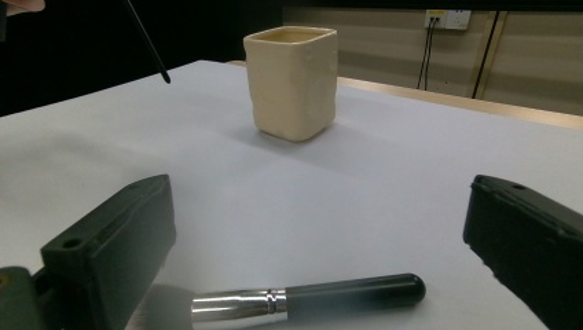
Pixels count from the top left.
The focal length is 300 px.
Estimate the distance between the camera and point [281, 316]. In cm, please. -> About 16.2 cm
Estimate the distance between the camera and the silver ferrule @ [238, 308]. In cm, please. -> About 16.1 cm
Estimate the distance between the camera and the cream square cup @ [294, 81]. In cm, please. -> About 29.3 cm
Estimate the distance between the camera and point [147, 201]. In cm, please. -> About 7.4 cm
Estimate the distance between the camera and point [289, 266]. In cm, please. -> About 20.0 cm
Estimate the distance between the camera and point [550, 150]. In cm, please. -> About 29.7 cm
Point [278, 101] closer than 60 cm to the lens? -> Yep
